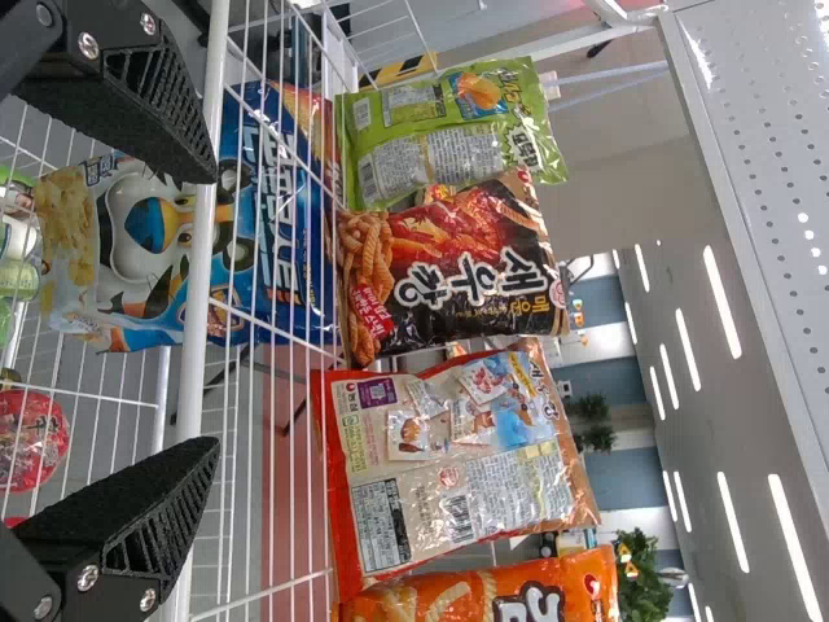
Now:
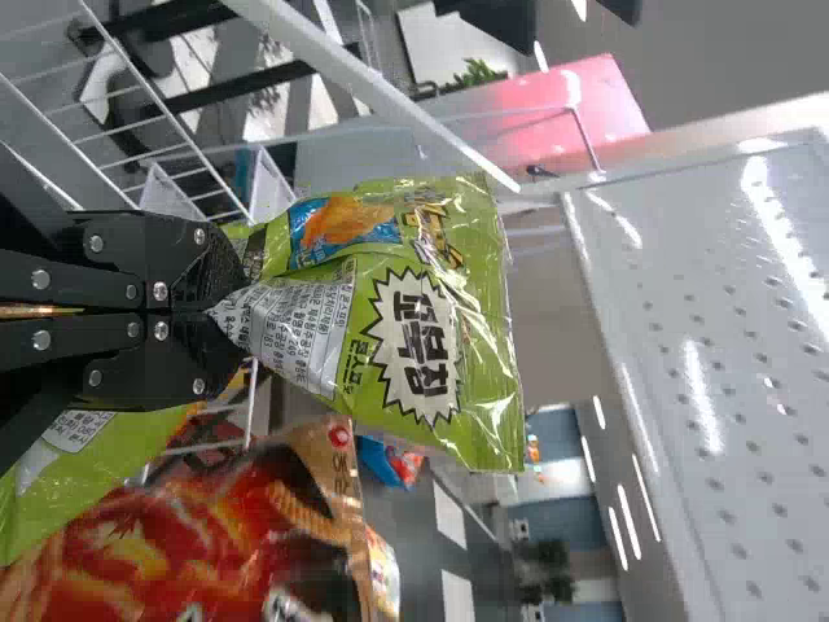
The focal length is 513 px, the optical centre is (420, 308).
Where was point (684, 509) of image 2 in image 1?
[737, 207]
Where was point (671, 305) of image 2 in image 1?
[738, 89]
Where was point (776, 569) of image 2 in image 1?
[788, 229]
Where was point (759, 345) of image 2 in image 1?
[797, 109]
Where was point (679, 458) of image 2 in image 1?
[736, 180]
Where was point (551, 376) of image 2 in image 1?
[607, 224]
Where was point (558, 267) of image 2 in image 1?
[620, 115]
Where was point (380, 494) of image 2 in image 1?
hidden
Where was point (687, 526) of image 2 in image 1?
[738, 215]
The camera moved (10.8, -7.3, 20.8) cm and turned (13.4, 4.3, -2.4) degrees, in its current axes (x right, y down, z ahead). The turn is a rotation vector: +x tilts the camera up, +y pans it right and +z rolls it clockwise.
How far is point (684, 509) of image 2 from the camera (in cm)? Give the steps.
In image 1: (737, 207)
Lens distortion: small
Without the rotation = (737, 207) rotated by (-13.4, -4.3, 2.4) degrees = (683, 342)
Parallax in y = 342 - 509 = -167 px
Pixels from centre = 342 - 308 = 34 px
Depth = (focal length × move down - pixels from centre × move ahead) / parallax = (513 × (-7.3) - 34 × 20.8) / (-167) = (-3744.9 - 707.2) / (-167) = -4452.1 / (-167) = 26.7 cm
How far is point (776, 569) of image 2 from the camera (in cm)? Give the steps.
In image 1: (788, 229)
Lens distortion: small
Without the rotation = (788, 229) rotated by (-13.4, -4.3, 2.4) degrees = (731, 364)
Parallax in y = 364 - 569 = -205 px
Pixels from centre = 364 - 308 = 56 px
Depth = (focal length × move down - pixels from centre × move ahead) / parallax = (513 × (-7.3) - 56 × 20.8) / (-205) = (-3744.9 - 1164.8) / (-205) = -4909.7 / (-205) = 23.9 cm
